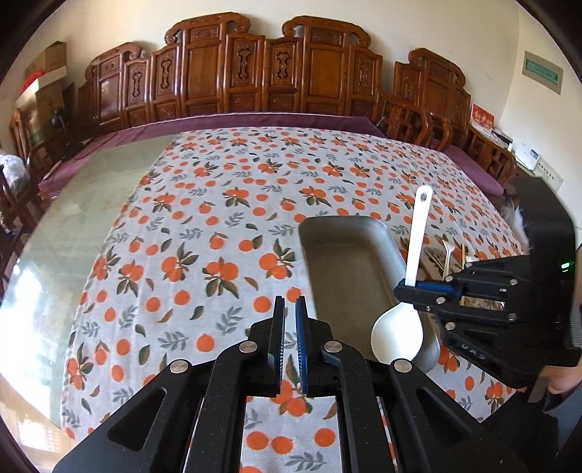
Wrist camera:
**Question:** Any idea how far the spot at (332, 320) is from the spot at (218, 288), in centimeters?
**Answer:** That's roughly 14 cm.

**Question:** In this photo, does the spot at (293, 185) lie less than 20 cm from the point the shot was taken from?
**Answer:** No.

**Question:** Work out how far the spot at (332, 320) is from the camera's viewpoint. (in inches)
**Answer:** Estimated at 10 in.

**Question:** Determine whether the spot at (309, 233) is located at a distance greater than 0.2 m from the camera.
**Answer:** Yes.

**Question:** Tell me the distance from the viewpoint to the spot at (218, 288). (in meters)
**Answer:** The depth is 0.26 m.

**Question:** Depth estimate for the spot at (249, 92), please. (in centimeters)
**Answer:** Around 103 cm.

